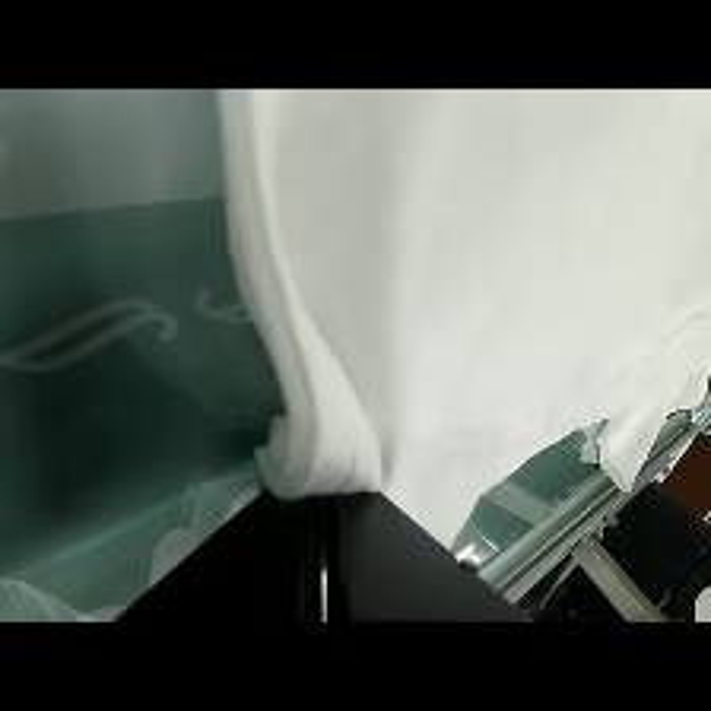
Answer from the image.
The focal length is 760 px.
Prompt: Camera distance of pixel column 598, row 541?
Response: It's roughly 0.583 m from the lens.

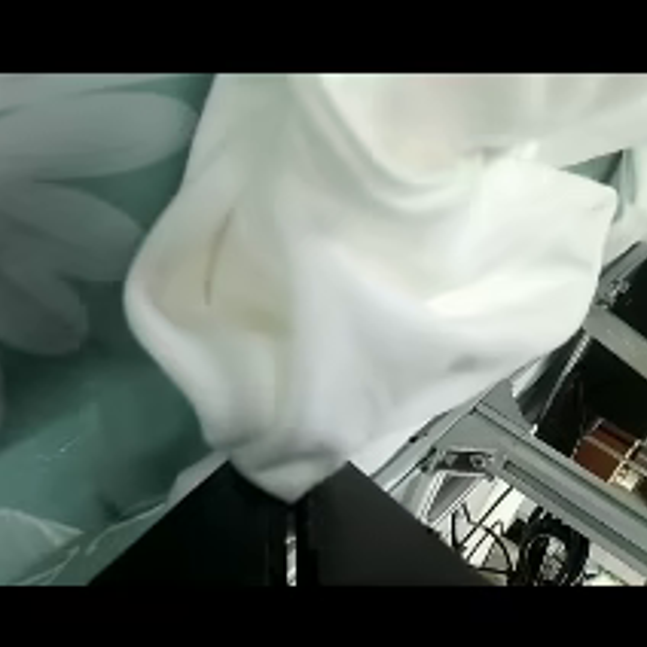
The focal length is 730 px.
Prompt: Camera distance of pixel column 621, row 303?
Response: It's roughly 0.524 m from the lens.

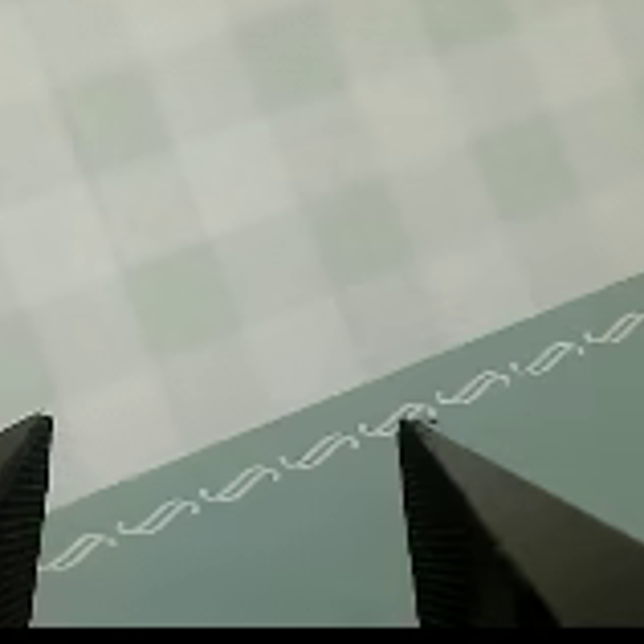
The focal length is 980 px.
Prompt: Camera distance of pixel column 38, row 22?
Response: It's roughly 0.383 m from the lens.

